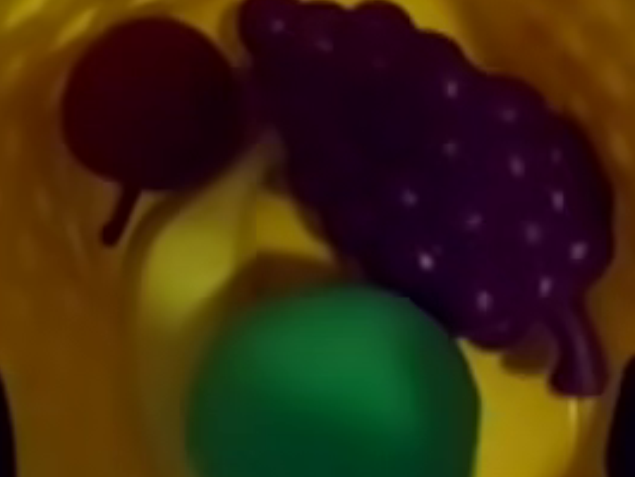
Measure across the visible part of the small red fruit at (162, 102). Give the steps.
True size ~ 5.1 cm
Endpoints: (75, 158), (227, 61)
Size in the image = sqrt((227 - 75)**2 + (158 - 61)**2) = 180 px
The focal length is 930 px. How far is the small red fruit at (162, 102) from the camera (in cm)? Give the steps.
Depth = focal length * true size / size in the image = 930 * 5.1 / 180 = 26.4 cm
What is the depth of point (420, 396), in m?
0.22
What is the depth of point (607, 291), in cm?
24.8
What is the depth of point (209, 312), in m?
0.27
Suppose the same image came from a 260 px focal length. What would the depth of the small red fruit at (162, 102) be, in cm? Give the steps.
Depth = focal length * true size / size in the image = 260 * 5.1 / 180 = 7.4 cm
